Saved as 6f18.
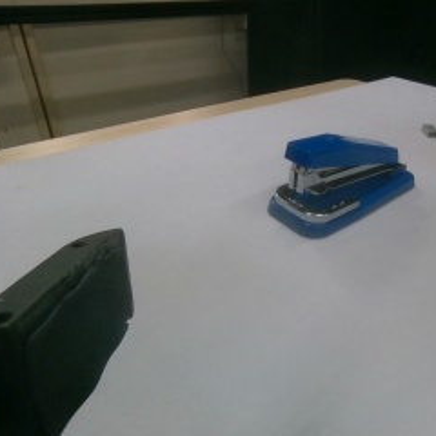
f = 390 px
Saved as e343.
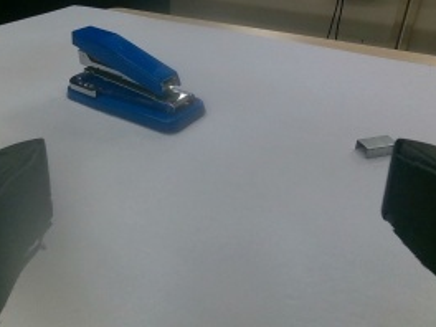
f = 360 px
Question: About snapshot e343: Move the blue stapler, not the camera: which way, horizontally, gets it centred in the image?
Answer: right

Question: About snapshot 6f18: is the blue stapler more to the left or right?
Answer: right

